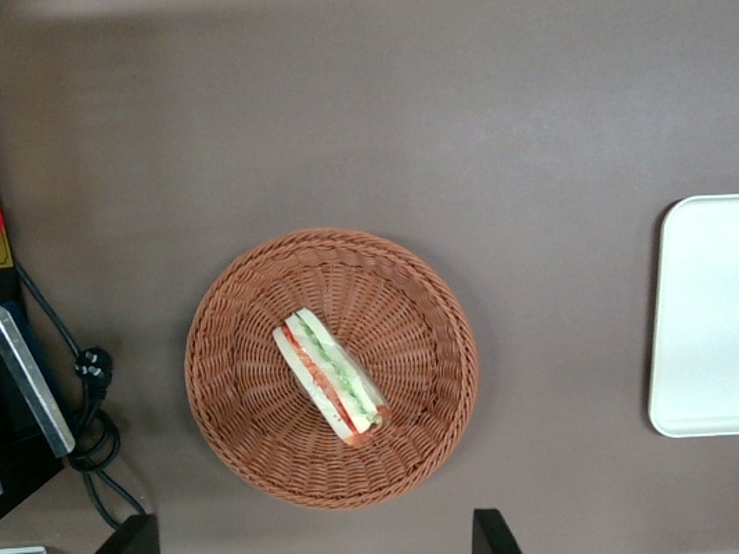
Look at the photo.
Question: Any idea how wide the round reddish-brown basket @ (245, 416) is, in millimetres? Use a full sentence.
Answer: The breadth of the round reddish-brown basket @ (245, 416) is about 289 mm.

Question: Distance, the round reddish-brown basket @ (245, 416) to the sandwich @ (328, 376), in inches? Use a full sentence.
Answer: Measured in 3D, the distance from the round reddish-brown basket @ (245, 416) to the sandwich @ (328, 376) is 5.4 in.

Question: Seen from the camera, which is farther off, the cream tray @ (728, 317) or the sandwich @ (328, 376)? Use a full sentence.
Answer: Looking at the cream tray @ (728, 317) and the sandwich @ (328, 376), the one further back is the cream tray.

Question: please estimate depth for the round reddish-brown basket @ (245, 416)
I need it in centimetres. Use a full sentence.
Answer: In camera coordinates, the round reddish-brown basket @ (245, 416) has a depth of 58.4 cm.

